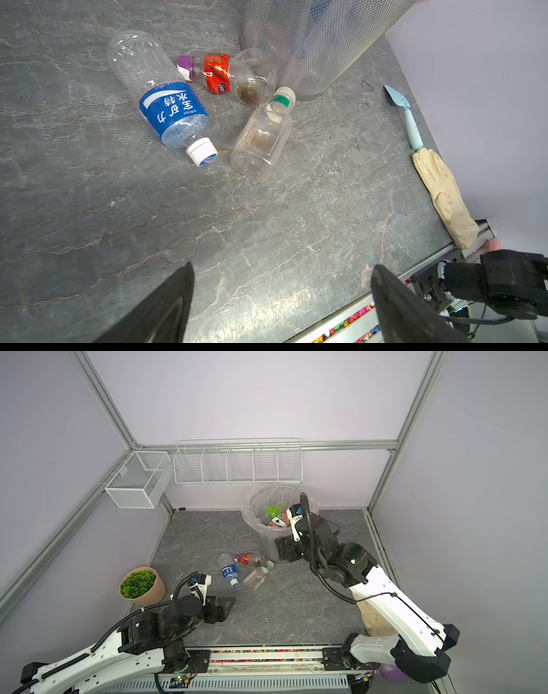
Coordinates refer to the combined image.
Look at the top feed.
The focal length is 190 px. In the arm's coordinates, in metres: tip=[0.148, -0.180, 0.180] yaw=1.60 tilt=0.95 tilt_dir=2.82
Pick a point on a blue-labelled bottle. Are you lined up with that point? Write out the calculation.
Blue-labelled bottle: pixel (166, 104)
Going straight down, the gripper lands at: (214, 266)
Gap right in the picture: about -0.081 m
Gap up in the picture: about 0.158 m
Picture right, in the arm's axes = (cos(yaw), sin(yaw)) = (cos(1.60), sin(1.60)) = (-0.029, 1.000)
Picture up, in the arm's axes = (-sin(yaw), cos(yaw)) = (-1.000, -0.029)
Move = gap right * picture right + gap up * picture up = -0.081 * (-0.029, 1.000) + 0.158 * (-1.000, -0.029) = (-0.156, -0.086) m
Target = tip + move = (0.148, -0.180) + (-0.156, -0.086) = (-0.008, -0.266) m
Distance to move = sqrt((-0.156)^2 + (-0.086)^2) = 0.178 m
Lined up (within 0.02 m)? 0.178 >= 0.02, so no
